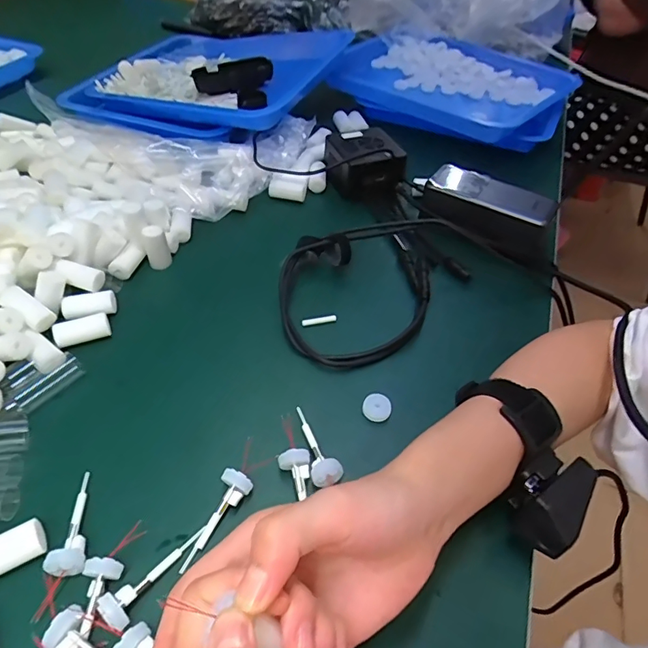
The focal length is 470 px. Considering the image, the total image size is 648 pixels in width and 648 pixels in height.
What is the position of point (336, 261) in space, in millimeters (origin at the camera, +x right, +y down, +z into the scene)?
(12, -60, 449)

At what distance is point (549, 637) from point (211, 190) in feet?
2.034

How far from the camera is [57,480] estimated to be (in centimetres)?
30.8

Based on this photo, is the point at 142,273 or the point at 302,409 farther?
the point at 142,273

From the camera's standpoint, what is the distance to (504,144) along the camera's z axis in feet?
2.056

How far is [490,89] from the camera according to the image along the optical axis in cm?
69.6

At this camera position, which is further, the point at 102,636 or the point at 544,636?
the point at 544,636

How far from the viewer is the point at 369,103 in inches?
26.85

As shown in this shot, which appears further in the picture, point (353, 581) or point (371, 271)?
point (371, 271)

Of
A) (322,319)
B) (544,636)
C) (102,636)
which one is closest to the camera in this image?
(102,636)

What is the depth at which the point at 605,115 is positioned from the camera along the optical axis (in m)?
1.313

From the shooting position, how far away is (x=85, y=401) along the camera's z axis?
35.1 centimetres

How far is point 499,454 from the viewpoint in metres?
0.265

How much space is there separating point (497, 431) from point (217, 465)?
0.604ft

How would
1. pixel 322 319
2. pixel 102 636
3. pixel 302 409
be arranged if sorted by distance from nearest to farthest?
pixel 102 636, pixel 302 409, pixel 322 319

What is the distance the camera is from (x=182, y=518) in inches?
11.67

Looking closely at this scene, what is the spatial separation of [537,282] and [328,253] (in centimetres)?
20.4

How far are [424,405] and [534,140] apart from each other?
1.475 feet

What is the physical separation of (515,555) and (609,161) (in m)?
1.443

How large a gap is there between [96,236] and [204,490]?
25.7 cm

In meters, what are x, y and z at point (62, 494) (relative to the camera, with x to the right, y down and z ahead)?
(-0.170, 0.111, 0.303)

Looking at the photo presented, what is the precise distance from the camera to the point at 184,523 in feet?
0.966

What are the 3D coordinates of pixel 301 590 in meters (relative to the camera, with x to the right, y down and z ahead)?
(-0.009, 0.103, 0.181)
